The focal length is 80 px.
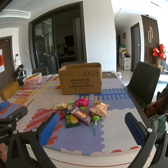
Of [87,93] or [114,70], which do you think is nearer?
[87,93]

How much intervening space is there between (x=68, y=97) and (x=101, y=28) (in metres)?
1.467

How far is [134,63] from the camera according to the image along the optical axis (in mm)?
3041

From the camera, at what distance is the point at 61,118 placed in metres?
0.294

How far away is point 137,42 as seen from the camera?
2.529 meters

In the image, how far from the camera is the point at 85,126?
251 mm

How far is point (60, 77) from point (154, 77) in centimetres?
74.1

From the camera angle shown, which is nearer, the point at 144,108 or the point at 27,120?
the point at 27,120

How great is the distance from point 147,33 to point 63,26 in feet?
8.083

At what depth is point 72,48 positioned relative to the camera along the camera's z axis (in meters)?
2.776

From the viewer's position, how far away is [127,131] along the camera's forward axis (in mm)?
196

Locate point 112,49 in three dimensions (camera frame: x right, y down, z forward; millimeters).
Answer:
(539, -690, 1399)

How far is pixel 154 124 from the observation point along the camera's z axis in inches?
11.16

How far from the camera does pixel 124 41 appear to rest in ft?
11.290

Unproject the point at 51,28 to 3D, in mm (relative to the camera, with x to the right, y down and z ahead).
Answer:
(-833, -1373, 1477)

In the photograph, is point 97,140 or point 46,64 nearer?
point 97,140

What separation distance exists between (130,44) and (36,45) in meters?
3.637
